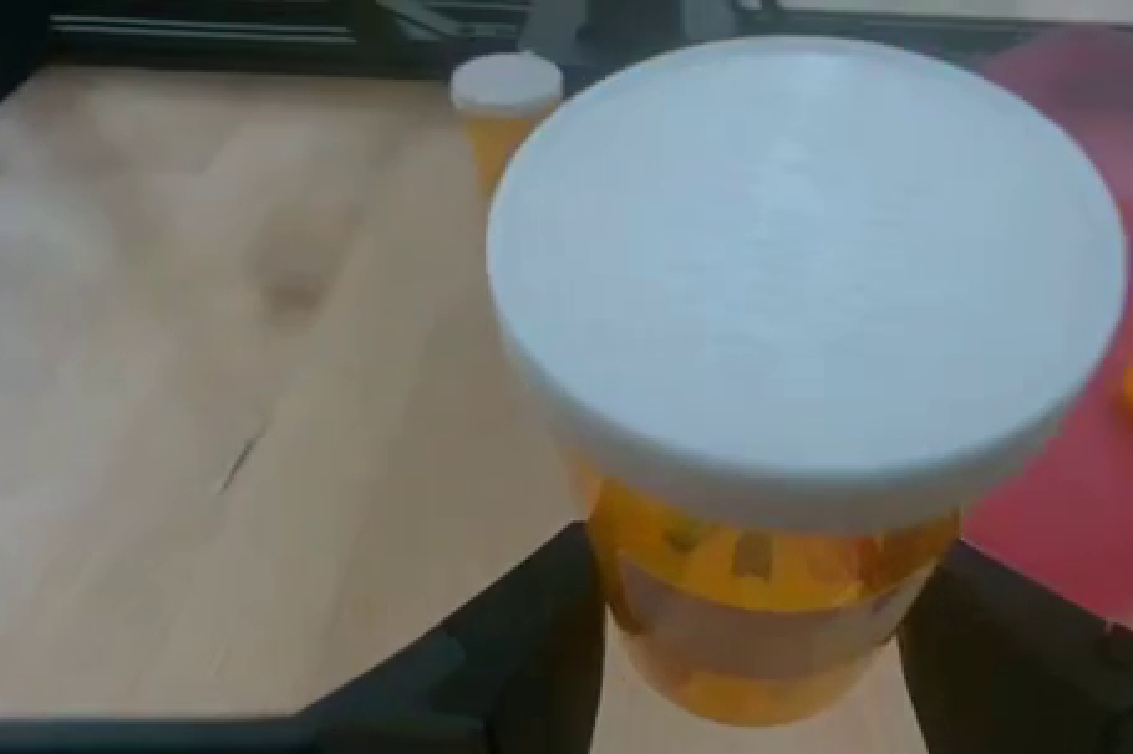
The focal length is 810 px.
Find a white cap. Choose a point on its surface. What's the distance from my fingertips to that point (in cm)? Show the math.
Where the fingertips would meet: at (740, 585), depth ~ 10.9 cm
White cap: at (805, 235), depth ~ 5.8 cm
Ahead = object depth - fingertip depth = 5.8 - 10.9 = -5.1 cm
Right of the fingertips ~ 0.0 cm
Down from the fingertips ~ -3.4 cm
Straight-line distance = sqrt(ahead**2 + right**2 + down**2) = sqrt((-5.1)**2 + 0.0**2 + (-3.4)**2) = 6.1 cm
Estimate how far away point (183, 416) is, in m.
0.30
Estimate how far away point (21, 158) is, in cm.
41.3
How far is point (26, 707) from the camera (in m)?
0.22
